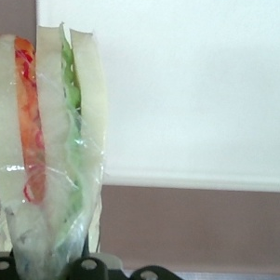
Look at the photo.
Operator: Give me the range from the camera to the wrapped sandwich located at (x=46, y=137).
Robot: about 14.0 cm
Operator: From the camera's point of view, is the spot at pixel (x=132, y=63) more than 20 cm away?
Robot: yes
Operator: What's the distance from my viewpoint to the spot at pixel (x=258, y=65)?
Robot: about 42.3 cm
